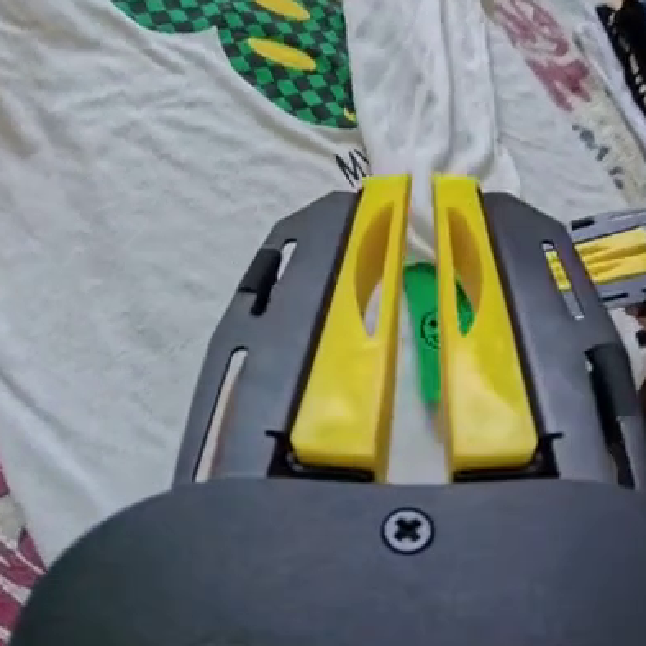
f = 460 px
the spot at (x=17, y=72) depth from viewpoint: 10.4 inches
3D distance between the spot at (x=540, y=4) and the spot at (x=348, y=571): 35.3 inches
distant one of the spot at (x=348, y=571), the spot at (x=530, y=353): the spot at (x=530, y=353)
